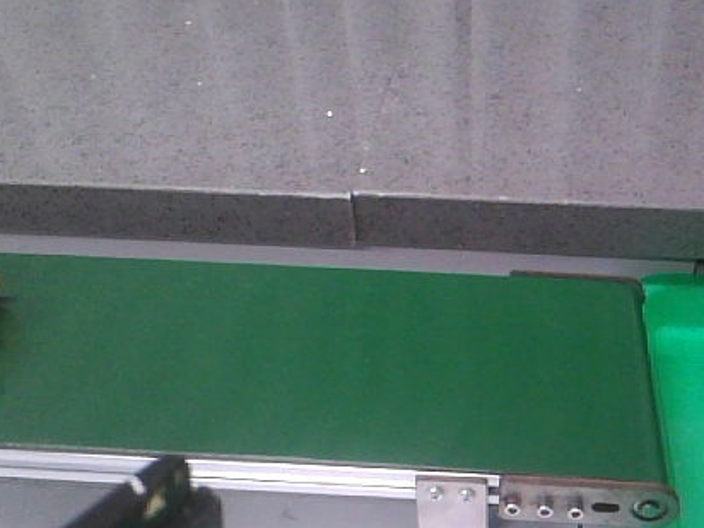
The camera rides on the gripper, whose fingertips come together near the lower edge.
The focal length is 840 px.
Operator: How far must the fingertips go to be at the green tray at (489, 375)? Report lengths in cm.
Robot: 32
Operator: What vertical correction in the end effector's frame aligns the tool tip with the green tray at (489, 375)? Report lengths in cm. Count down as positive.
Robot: 13
